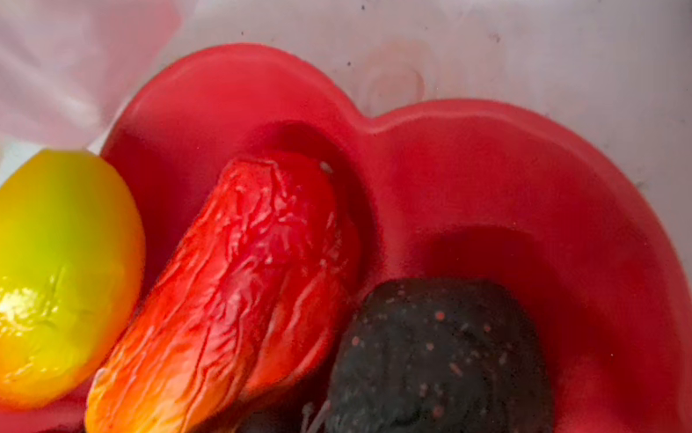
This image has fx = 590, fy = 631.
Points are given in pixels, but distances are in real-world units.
The spot at pixel x=388, y=33 lies at a distance from the spot at pixel x=215, y=305 of about 3.7in.
The range from the camera to the spot at pixel x=125, y=332 is 6.4in.
Seen from the camera, the spot at pixel x=526, y=62 lies at a depth of 6.5in.
The camera sees the spot at pixel x=642, y=110 at a depth of 5.9in.
Looking through the camera, the spot at pixel x=388, y=33 is about 7.3in away.
Weighing the spot at pixel x=215, y=305 against the spot at pixel x=630, y=319 for camera distance, the nearer is the spot at pixel x=630, y=319.
The camera sees the spot at pixel x=646, y=249 at a depth of 4.1in.
The distance separating the spot at pixel x=125, y=332 and the spot at pixel x=526, y=62 is roughly 5.1in.
